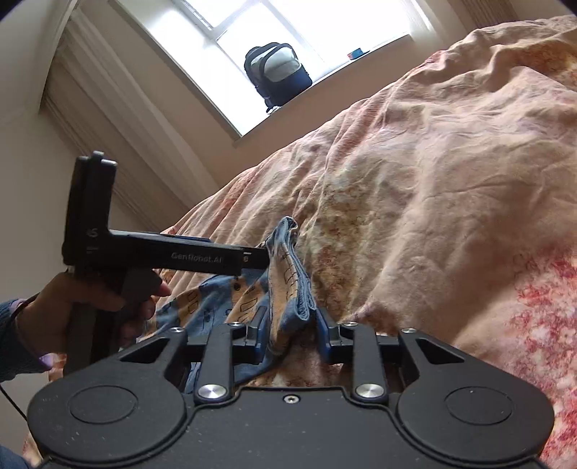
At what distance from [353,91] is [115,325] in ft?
4.966

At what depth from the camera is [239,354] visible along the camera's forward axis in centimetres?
8.9

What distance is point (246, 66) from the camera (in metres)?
1.438

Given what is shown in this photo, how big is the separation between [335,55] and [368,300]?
2174mm

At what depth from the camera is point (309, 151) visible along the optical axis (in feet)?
1.144

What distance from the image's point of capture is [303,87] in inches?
59.09

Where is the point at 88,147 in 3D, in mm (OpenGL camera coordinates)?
(-1794, 901, -1756)

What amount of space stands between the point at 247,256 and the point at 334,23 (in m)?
2.162

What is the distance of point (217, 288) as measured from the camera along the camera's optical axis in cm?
26.5

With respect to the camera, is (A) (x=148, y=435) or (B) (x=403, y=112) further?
(B) (x=403, y=112)

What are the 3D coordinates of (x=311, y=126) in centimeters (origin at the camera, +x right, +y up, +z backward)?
(11.6, 72.2, -147.9)

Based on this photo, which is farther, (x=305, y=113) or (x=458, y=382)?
(x=305, y=113)

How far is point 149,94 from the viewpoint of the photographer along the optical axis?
4.858 feet

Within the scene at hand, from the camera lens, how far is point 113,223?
81.86 inches

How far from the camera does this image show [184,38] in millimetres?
1507

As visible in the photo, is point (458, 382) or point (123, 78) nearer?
point (458, 382)

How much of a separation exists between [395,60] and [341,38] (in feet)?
2.603
